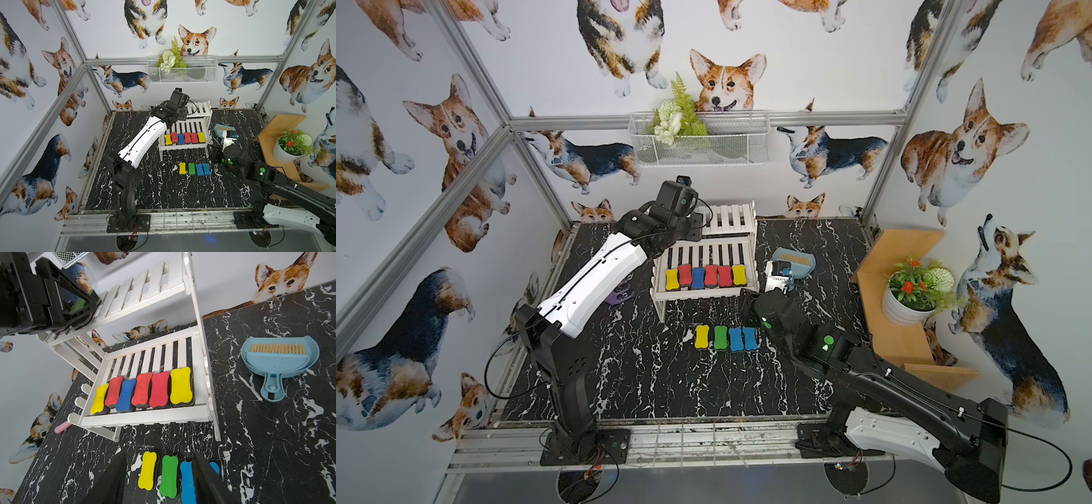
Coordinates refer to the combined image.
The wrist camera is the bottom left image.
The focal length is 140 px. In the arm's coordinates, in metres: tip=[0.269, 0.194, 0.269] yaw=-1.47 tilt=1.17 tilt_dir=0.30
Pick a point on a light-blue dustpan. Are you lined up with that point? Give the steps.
Light-blue dustpan: at (312, 349)
Spot straight below the gripper: (214, 485)
Error right in the picture ≈ 0.269 m
Error up in the picture ≈ 0.233 m
Picture right, in the arm's axes = (cos(yaw), sin(yaw)) = (cos(-1.47), sin(-1.47)) = (0.101, -0.995)
Picture up, in the arm's axes = (-sin(yaw), cos(yaw)) = (0.995, 0.101)
Move = error right · picture right + error up · picture up = 0.269 · (0.101, -0.995) + 0.233 · (0.995, 0.101) = (0.259, -0.244) m
New position = tip + move = (0.269, 0.194) + (0.259, -0.244) = (0.528, -0.050) m
Distance to move = √(0.259² + (-0.244)²) = 0.356 m
Lined up (within 0.02 m)? 0.356 ≥ 0.02, so no
